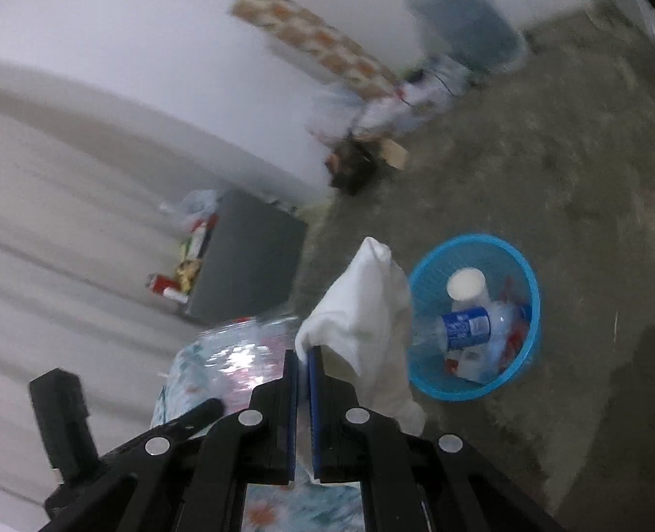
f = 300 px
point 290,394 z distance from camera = 9 cm
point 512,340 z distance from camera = 43 cm
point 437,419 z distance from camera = 55 cm
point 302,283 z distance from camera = 122 cm
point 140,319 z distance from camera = 111 cm
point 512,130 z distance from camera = 63 cm
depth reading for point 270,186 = 132 cm
